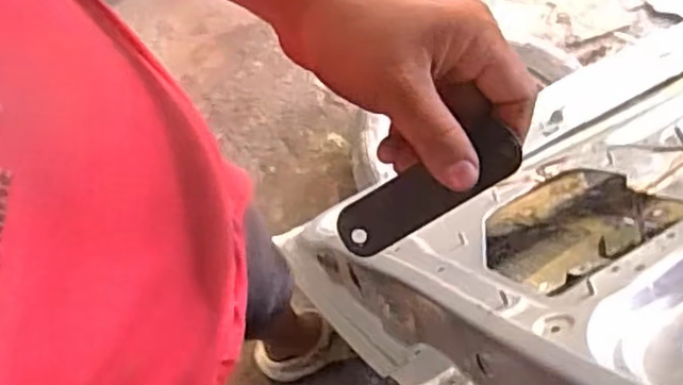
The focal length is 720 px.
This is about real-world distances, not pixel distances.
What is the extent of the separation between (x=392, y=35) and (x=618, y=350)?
0.403 m

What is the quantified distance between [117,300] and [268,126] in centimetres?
134.3

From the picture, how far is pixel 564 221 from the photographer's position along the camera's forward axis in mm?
1035

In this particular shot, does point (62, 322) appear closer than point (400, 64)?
Yes

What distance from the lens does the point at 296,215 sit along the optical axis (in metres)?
1.504

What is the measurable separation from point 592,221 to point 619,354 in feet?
1.349

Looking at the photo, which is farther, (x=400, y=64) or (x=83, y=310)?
(x=400, y=64)

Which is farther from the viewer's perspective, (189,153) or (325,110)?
(325,110)

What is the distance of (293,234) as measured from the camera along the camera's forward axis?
132.8cm

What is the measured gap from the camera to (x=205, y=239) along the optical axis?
0.384 meters

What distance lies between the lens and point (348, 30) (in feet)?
1.114

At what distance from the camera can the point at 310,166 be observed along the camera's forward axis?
5.219 feet

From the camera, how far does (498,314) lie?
2.195 ft

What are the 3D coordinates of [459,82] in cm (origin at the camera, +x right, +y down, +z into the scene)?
(6.1, -5.7, 37.3)

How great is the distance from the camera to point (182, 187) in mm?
370

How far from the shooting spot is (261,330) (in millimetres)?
1329

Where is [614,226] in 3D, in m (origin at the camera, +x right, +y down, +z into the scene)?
(0.362, 0.044, 0.954)

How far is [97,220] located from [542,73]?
1.359 metres

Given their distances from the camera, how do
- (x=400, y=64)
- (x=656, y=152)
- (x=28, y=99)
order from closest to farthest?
(x=28, y=99) < (x=400, y=64) < (x=656, y=152)

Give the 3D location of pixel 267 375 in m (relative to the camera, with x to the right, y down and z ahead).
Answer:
(-0.144, 0.357, 1.398)

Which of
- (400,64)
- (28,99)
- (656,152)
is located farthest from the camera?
(656,152)

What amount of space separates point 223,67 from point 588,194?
93.5 cm
